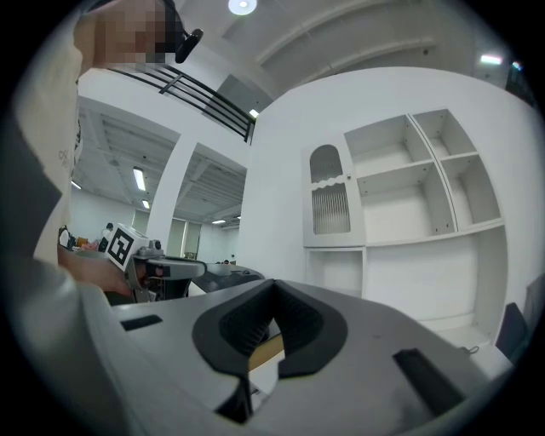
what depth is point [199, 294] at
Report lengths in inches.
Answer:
Estimated at 23.1in.
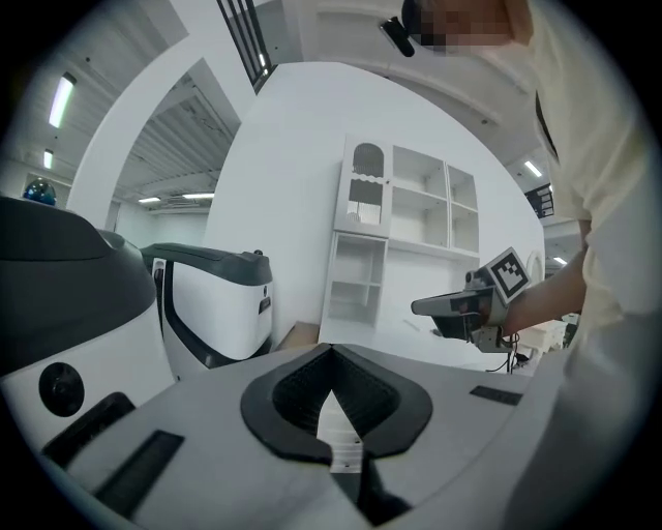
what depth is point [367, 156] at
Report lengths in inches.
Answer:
Estimated at 32.1in.
